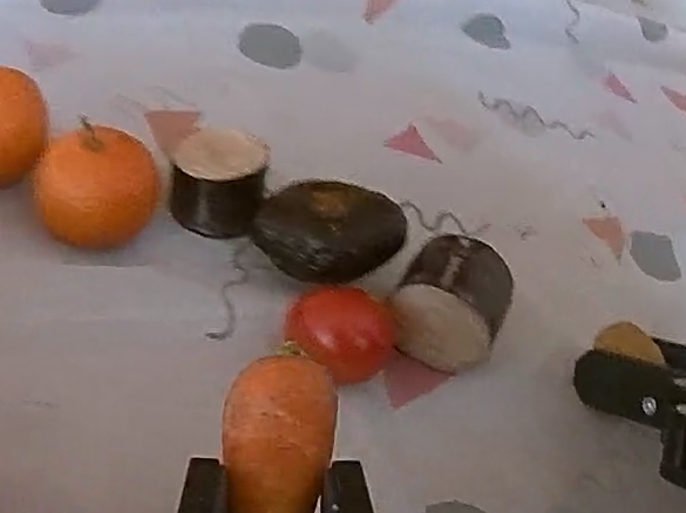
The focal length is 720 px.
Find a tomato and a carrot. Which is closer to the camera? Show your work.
Tomato: pixel (344, 327), depth ≈ 19.8 cm
Carrot: pixel (278, 412), depth ≈ 11.9 cm
Comparison: 11.9 < 19.8
Closer to the camera: carrot
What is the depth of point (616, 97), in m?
0.385
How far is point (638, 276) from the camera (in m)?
0.275
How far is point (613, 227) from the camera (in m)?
0.296
